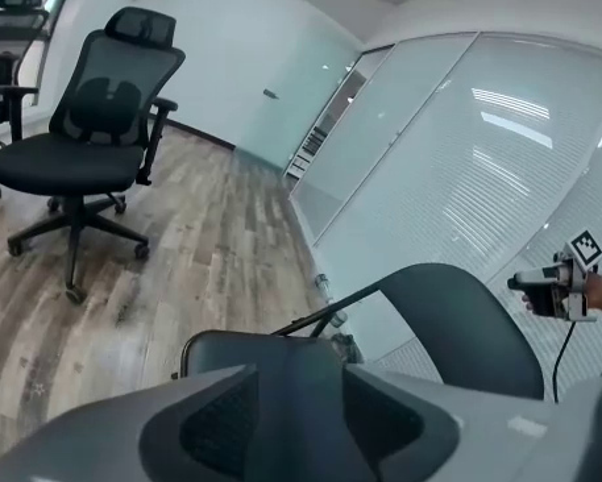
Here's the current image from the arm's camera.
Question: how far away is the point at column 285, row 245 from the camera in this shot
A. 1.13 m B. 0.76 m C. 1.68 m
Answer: C

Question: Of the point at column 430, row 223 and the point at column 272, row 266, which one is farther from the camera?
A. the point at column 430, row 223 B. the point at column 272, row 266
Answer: B

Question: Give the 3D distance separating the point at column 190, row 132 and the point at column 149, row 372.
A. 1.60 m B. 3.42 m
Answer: B

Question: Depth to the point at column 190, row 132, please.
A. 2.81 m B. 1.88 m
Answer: A

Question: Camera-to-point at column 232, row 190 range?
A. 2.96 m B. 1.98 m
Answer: B

